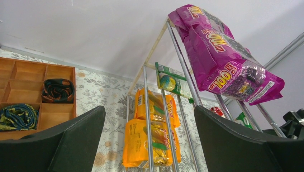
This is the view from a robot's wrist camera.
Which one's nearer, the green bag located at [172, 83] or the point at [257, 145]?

point at [257, 145]

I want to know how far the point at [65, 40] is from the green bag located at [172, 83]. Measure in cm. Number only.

43.7

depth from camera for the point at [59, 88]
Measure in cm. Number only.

47.4

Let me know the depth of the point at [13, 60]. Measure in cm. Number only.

49.0

